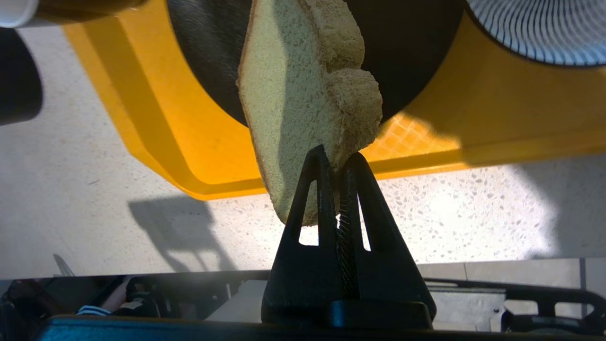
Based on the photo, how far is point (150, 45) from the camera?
0.880 ft

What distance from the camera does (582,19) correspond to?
0.15 meters

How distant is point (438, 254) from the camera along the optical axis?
270 mm

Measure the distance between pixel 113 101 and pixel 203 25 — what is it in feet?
0.38

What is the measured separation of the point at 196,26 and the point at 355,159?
18.4 cm

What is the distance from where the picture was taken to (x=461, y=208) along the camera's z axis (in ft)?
0.81

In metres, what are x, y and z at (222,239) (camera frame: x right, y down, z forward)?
(-0.095, 0.078, 0.355)

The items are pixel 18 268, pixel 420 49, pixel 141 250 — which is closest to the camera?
pixel 420 49

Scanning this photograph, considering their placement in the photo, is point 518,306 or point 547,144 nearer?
point 547,144

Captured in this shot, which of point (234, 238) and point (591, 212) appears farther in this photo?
point (234, 238)

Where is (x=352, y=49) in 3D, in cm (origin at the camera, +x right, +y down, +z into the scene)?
(2.0, -5.0, 12.6)

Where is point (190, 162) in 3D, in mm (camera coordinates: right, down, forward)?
(-118, -10, 315)

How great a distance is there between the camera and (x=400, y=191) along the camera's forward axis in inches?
10.07

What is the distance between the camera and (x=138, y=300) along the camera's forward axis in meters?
0.61

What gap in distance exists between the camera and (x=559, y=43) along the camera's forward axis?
0.464 ft

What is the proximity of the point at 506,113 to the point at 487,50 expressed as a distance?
0.04 meters

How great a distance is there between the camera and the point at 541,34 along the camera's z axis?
145 millimetres

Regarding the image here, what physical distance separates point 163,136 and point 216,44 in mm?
114

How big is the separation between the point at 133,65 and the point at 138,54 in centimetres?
1.1

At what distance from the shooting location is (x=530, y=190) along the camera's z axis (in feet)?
0.73

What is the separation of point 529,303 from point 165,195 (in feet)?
1.44

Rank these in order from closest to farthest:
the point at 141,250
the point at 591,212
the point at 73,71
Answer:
the point at 591,212 → the point at 73,71 → the point at 141,250

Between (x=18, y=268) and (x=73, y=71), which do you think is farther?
(x=18, y=268)
